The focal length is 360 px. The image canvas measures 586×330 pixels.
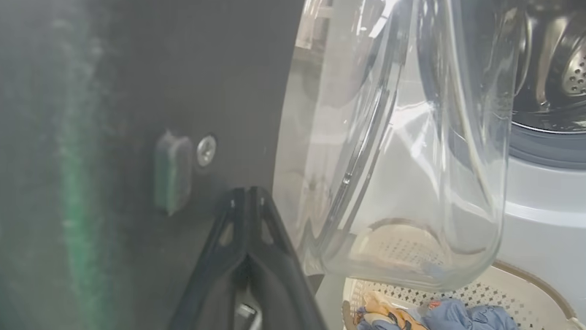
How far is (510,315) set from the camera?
23.00 inches

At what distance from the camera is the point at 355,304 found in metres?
0.550

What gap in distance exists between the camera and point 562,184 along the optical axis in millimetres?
492

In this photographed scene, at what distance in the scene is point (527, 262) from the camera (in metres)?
0.555

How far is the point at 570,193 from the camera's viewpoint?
0.493 metres

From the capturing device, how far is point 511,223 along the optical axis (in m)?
0.529

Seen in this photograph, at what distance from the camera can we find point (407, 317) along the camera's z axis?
0.541 metres

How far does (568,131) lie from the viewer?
0.473 m
